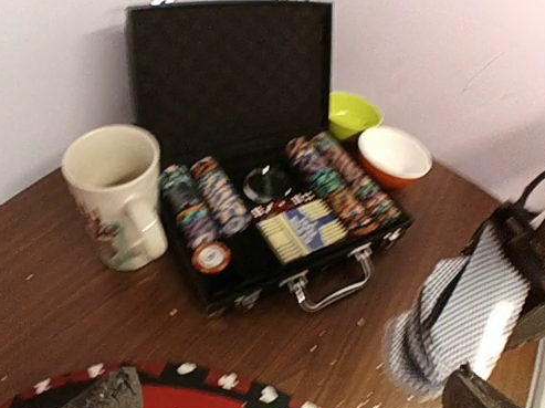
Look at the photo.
1. i need the depth for the spot at (498, 56)
A. 246 millimeters
B. 1138 millimeters
C. 530 millimeters
C. 530 millimeters
2. Has the spot at (82, 119) got more than 200 millimeters of space between it and the camera?
A. Yes
B. No
A. Yes
3. At what distance from the camera does the spot at (478, 32) appear?
A. 530 millimeters
B. 1034 millimeters
A. 530 millimeters
